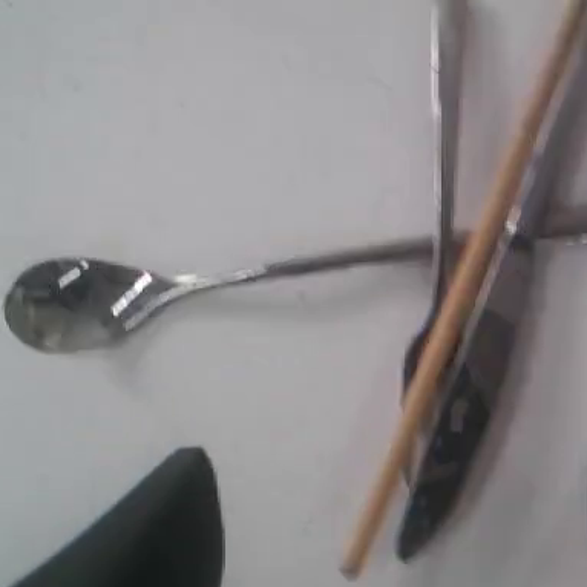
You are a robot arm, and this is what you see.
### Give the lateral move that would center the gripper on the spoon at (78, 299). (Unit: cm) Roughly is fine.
It's 11 centimeters left.

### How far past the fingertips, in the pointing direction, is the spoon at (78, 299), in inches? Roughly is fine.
About 6 inches along the axis.

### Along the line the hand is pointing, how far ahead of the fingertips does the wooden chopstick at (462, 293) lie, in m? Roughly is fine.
0.14 meters in the pointing direction.

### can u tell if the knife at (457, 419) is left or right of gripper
Easy: right.

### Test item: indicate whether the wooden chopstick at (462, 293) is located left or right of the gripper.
Pretty sure it's right.

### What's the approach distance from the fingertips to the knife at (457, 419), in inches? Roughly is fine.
About 5 inches.

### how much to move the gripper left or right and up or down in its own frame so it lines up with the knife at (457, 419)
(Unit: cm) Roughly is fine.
Move 2 centimeters right and 4 centimeters down.

